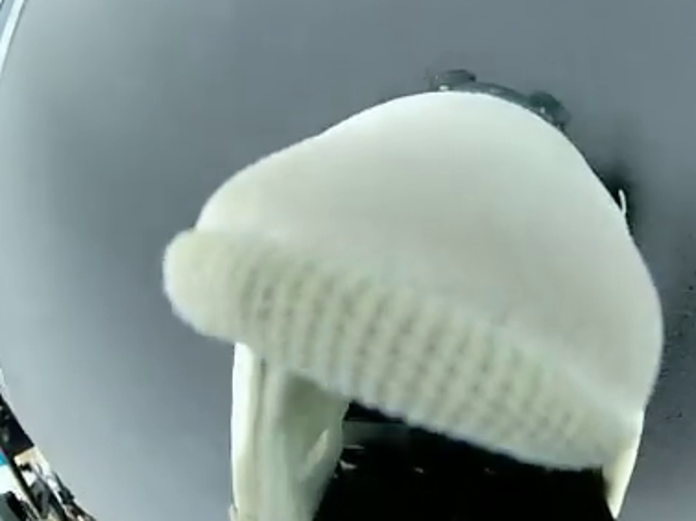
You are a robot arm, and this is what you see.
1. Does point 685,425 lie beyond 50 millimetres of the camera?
yes
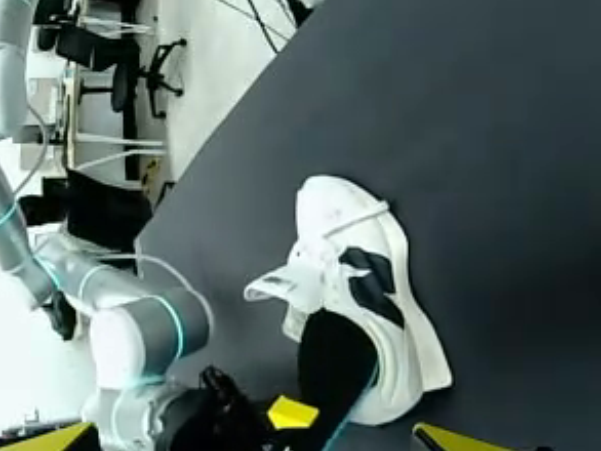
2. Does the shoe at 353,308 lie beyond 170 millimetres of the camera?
yes
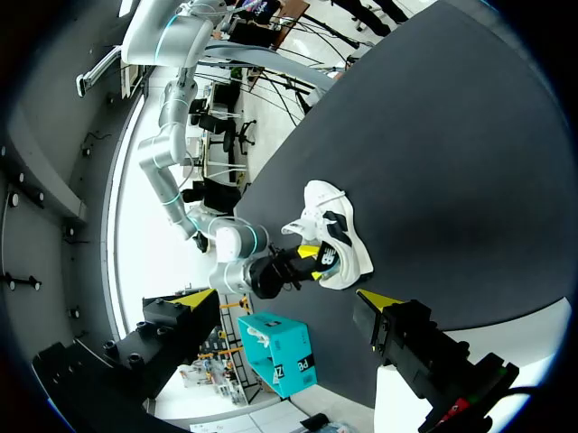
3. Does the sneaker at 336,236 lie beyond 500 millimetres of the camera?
no
